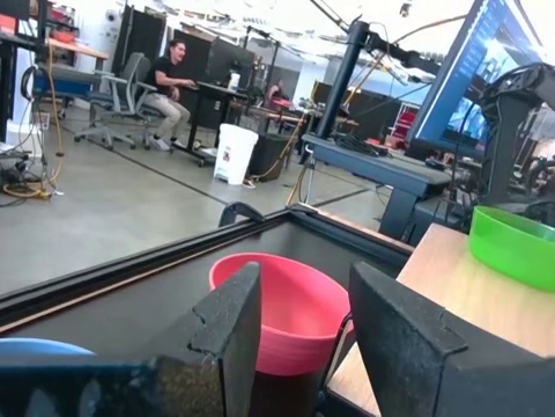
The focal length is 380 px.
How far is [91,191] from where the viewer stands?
115.29 inches

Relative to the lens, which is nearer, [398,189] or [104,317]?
[104,317]

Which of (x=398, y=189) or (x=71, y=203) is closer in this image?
(x=398, y=189)

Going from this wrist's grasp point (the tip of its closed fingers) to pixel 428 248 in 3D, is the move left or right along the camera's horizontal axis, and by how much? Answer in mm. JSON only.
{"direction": "right", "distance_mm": 149}

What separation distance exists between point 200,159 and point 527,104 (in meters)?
4.34

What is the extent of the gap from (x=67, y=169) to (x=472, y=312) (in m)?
3.60

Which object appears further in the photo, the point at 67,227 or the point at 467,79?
the point at 67,227

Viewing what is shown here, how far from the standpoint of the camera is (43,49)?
2597 mm

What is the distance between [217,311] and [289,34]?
5.43 metres

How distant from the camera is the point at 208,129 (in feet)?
16.89

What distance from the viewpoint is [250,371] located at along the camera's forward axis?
84 mm

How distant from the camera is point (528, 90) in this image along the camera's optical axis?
658 millimetres

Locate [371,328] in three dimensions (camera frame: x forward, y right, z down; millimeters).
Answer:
(86, 22, 28)

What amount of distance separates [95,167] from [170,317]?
3.52 meters

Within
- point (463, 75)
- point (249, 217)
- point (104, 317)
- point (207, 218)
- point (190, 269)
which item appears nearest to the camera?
point (104, 317)

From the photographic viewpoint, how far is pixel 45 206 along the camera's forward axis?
2465 millimetres

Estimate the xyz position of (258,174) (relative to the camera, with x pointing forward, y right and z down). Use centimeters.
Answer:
(441.8, -22.7, -40.0)

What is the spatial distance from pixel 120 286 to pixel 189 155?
4.57 meters

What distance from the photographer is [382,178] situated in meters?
1.10

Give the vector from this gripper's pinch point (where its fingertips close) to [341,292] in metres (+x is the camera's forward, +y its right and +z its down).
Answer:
(0.287, 0.059, 0.068)

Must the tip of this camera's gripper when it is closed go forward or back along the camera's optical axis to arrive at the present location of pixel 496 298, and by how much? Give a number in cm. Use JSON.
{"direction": "forward", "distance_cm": 20.3}

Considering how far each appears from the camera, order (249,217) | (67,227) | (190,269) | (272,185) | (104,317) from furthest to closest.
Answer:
(272,185) → (67,227) → (249,217) → (190,269) → (104,317)

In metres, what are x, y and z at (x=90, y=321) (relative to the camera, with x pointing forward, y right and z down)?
(0.356, -0.181, 0.109)

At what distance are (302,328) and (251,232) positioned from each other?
1.095 feet

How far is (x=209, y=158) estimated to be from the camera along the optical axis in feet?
15.08

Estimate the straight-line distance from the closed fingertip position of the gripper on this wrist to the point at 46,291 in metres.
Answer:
0.34

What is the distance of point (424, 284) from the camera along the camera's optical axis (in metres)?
0.30
